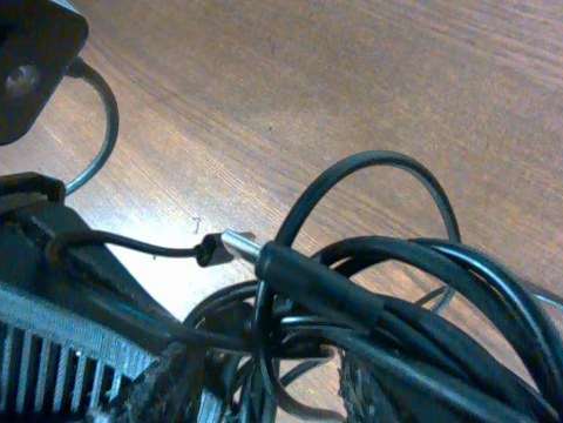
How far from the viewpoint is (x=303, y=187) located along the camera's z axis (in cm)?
30.9

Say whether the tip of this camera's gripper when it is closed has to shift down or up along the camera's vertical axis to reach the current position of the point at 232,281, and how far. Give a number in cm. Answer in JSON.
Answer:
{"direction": "down", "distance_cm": 2.3}

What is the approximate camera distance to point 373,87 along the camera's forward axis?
30.5cm

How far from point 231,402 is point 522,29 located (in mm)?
308

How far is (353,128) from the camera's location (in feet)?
0.996

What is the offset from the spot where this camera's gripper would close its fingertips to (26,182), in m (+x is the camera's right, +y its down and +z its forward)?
(-0.092, -0.045, 0.042)

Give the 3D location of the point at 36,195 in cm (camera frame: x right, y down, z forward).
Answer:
(-7.9, -0.5, 12.2)

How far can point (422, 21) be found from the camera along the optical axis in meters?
0.301

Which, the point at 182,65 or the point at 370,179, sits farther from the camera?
the point at 182,65

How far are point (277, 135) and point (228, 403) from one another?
0.255 metres

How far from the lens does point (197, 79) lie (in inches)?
14.91

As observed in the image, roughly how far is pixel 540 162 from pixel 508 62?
0.077m

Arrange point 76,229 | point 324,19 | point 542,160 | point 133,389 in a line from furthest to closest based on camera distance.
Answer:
point 324,19
point 542,160
point 76,229
point 133,389

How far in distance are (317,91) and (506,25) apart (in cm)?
14.5

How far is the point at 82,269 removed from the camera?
4.09 inches

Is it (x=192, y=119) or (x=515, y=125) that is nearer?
(x=515, y=125)

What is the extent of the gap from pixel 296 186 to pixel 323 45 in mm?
128

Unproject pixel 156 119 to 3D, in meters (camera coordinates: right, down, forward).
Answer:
(-0.128, -0.095, 0.388)

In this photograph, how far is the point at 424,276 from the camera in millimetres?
261

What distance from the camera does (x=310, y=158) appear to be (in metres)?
0.313

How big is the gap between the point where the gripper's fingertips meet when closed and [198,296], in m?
0.244

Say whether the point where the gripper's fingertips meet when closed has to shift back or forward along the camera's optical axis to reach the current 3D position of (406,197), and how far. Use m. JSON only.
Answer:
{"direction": "forward", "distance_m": 0.182}

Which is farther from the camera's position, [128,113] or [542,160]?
[128,113]

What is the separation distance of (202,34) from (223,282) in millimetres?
254

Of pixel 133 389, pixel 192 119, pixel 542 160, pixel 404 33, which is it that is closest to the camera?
pixel 133 389

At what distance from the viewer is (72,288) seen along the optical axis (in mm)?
95

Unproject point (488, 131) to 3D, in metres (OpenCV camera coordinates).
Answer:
(0.144, -0.056, 0.265)
